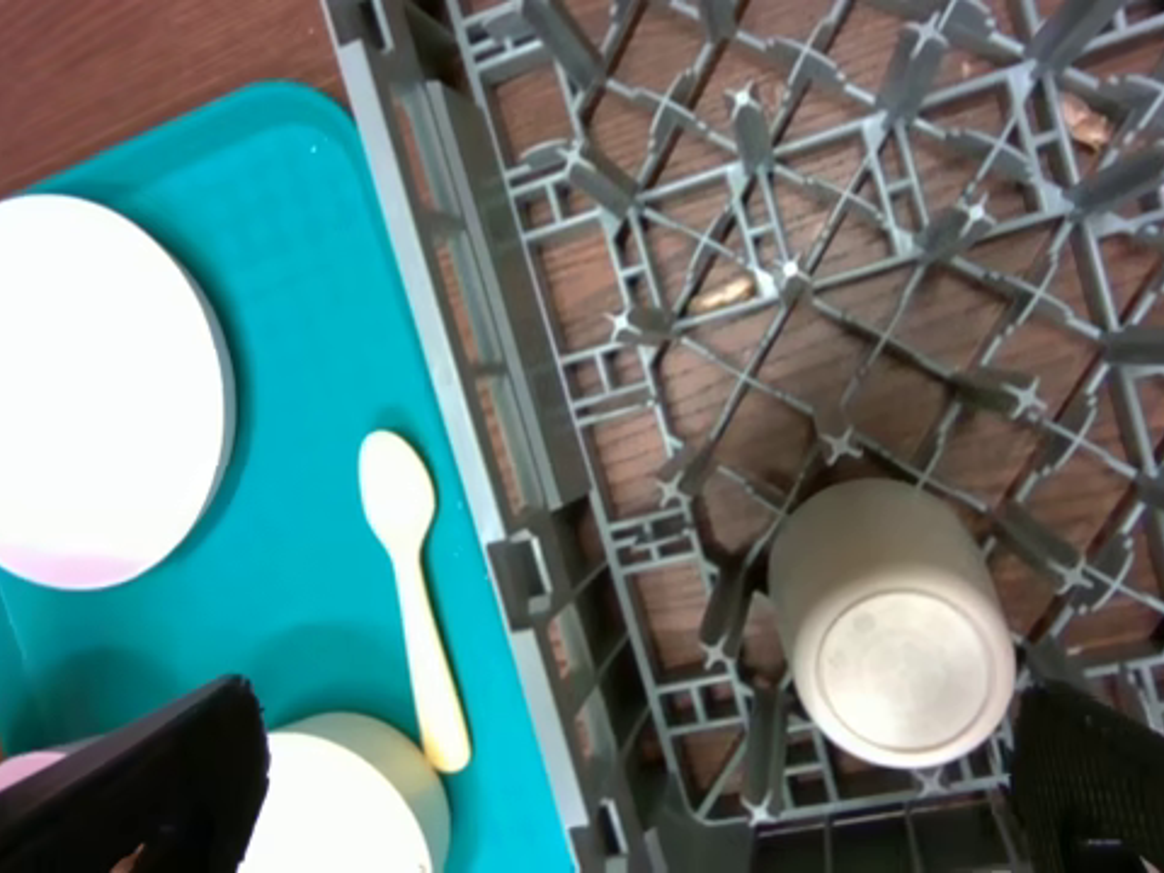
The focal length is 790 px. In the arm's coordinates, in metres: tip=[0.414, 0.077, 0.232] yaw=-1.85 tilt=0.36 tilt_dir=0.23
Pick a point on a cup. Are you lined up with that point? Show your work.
Cup: pixel (891, 636)
Where the gripper would land: (743, 456)
Error right in the image ≈ 0.045 m
Error up in the image ≈ -0.029 m
Image right, in the arm's axes = (cos(yaw), sin(yaw)) = (cos(-1.85), sin(-1.85)) = (-0.276, -0.961)
Image up, in the arm's axes = (-sin(yaw), cos(yaw)) = (0.961, -0.276)
Move = error right × image right + error up × image up = 0.045 × (-0.276, -0.961) + (-0.029) × (0.961, -0.276) = (-0.040, -0.035) m
New position = tip + move = (0.414, 0.077) + (-0.040, -0.035) = (0.374, 0.042) m
Length of the move = √((-0.040)² + (-0.035)²) = 0.053 m
Lined up (within 0.02 m)? 0.053 ≥ 0.02, so no
